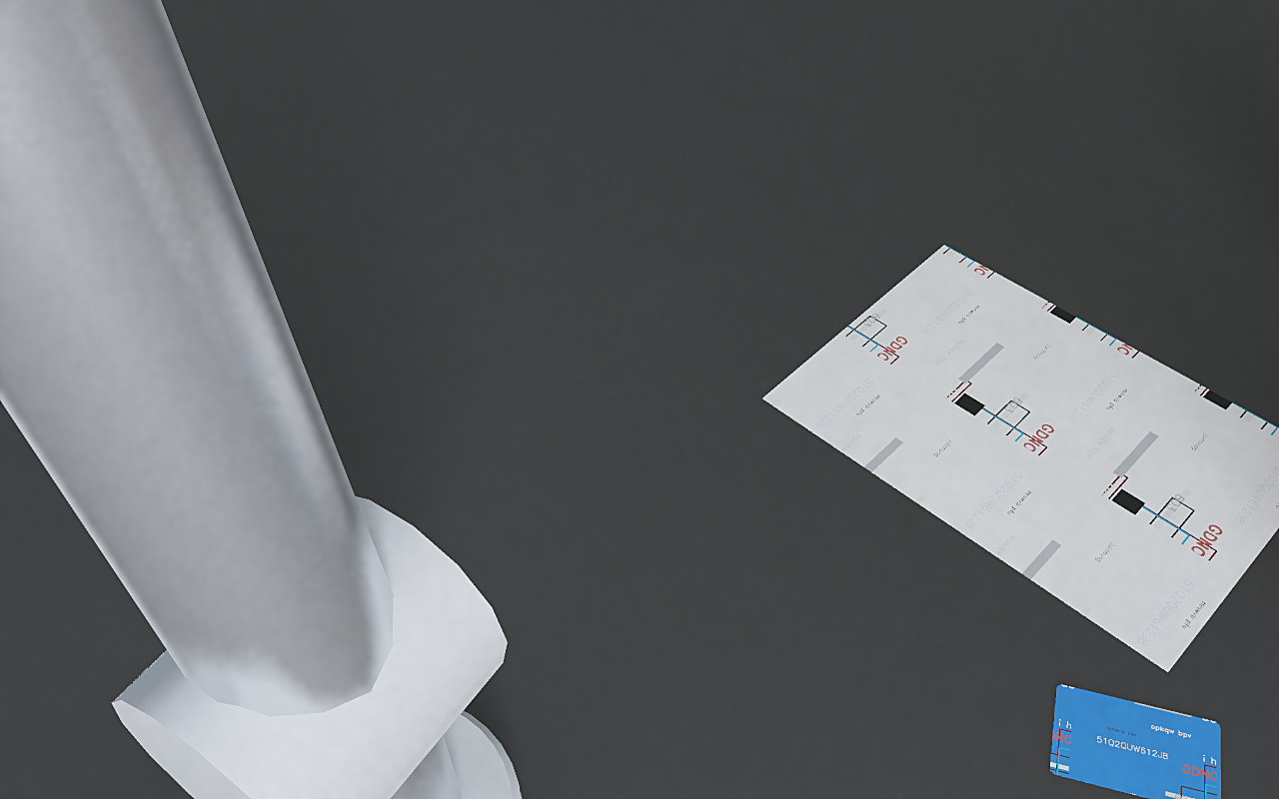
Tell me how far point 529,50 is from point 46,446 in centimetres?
83.3

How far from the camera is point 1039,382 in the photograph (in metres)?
0.830

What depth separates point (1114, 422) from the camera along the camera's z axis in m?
0.805

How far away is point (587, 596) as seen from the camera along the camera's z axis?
2.384 feet

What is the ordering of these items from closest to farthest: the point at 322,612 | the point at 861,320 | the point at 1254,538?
the point at 322,612
the point at 1254,538
the point at 861,320

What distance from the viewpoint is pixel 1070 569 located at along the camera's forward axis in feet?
2.399

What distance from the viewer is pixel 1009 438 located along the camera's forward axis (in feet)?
2.618

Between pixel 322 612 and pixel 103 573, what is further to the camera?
pixel 103 573

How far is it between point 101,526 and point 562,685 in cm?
36.6

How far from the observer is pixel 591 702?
682 millimetres

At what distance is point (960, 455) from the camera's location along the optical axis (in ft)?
2.590

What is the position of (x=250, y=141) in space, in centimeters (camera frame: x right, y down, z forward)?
(-32.5, -21.6, 102.5)

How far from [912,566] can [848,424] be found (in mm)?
114

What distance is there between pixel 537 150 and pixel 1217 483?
1.864 feet

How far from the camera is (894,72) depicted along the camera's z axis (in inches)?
42.10

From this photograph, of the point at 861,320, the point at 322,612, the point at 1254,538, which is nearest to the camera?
the point at 322,612

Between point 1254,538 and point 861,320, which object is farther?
point 861,320

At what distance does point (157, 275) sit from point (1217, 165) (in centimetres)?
90.1

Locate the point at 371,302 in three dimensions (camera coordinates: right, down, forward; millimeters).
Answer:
(-196, -71, 895)

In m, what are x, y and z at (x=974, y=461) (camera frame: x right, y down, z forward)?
(0.215, 0.040, 0.786)

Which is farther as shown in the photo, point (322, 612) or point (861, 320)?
point (861, 320)

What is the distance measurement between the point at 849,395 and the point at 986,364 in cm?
10.0

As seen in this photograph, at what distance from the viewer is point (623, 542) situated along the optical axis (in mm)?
751
